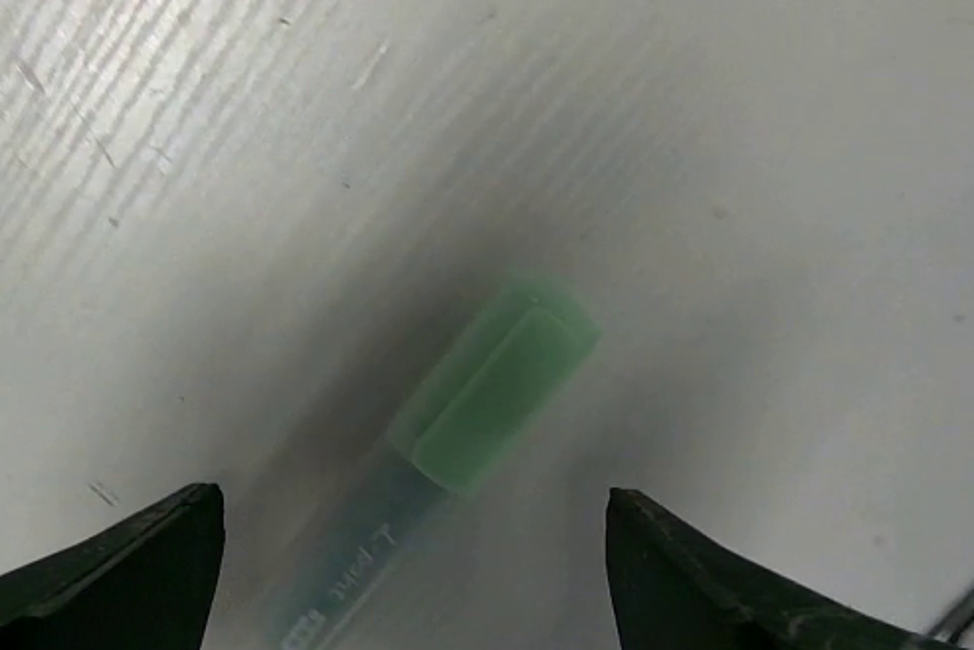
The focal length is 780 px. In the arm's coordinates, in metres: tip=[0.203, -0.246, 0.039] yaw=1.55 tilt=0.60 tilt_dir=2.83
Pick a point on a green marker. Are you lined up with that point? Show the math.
Green marker: pixel (529, 335)
Spot straight below the gripper: (400, 478)
Offset right in the picture ≈ 0.025 m
Offset up in the picture ≈ 0.030 m
Picture right, in the arm's axes = (cos(yaw), sin(yaw)) = (cos(1.55), sin(1.55)) = (0.021, 1.000)
Picture up, in the arm's axes = (-sin(yaw), cos(yaw)) = (-1.000, 0.021)
Move = offset right × picture right + offset up × picture up = 0.025 × (0.021, 1.000) + 0.030 × (-1.000, 0.021) = (-0.029, 0.026) m
Goal = tip + move = (0.203, -0.246) + (-0.029, 0.026) = (0.174, -0.220) m
Distance to move = √((-0.029)² + 0.026²) = 0.039 m
Lined up (within 0.02 m)? 0.039 ≥ 0.02, so no
